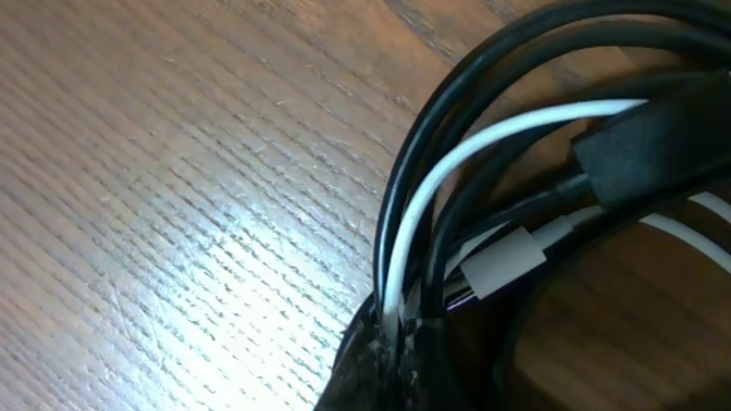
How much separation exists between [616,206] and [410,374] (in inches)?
2.14

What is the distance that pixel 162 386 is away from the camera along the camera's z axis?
0.419 ft

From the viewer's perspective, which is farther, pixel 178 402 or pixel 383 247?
pixel 178 402

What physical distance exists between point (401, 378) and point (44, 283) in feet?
0.346

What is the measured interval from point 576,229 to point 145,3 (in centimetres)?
11.2

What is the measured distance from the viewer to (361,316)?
112 millimetres

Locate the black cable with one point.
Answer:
(519,70)

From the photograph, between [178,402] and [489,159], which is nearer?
[489,159]

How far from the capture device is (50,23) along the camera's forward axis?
0.122 metres

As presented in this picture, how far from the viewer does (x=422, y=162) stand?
101 mm

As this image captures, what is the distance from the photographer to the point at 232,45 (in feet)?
0.373

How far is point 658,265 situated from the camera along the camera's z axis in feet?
0.337

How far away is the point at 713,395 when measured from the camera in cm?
10.4

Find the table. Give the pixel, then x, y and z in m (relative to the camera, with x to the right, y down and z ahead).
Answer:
(132, 148), at (-0.058, -0.014, 0.121)

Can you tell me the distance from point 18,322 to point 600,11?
162 millimetres

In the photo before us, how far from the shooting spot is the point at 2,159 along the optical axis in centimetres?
12.9

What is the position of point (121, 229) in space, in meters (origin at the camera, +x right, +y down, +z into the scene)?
(-0.062, 0.006, 0.125)

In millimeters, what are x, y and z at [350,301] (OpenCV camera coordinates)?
(-3, 23, 116)
